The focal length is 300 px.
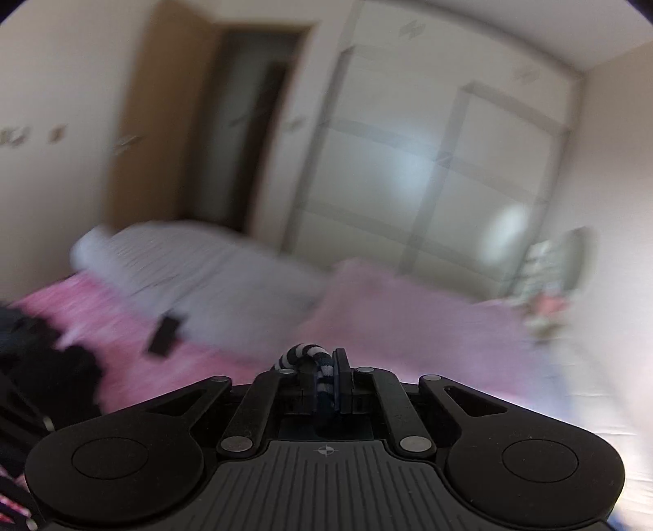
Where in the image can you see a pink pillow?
(392, 302)

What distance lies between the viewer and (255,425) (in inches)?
2.53

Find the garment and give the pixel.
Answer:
(316, 353)

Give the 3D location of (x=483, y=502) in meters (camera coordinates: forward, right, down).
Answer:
(0.039, 0.030, 0.039)

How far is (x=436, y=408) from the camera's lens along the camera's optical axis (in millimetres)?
72

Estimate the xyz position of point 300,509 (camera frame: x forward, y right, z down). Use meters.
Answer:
(0.042, -0.003, 0.037)

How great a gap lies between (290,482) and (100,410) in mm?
668

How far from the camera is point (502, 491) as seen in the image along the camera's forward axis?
0.131 feet

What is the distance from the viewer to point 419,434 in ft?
0.199

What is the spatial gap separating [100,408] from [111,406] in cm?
2.6

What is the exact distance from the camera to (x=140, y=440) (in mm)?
52

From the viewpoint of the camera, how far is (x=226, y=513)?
4.0 cm

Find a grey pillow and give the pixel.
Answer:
[196, 274]

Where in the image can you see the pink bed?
(245, 360)

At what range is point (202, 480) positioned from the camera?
0.150 ft

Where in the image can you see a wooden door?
(163, 123)

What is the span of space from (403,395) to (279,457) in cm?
4.0

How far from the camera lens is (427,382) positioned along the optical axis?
0.275 ft

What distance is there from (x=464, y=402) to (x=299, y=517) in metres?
0.056
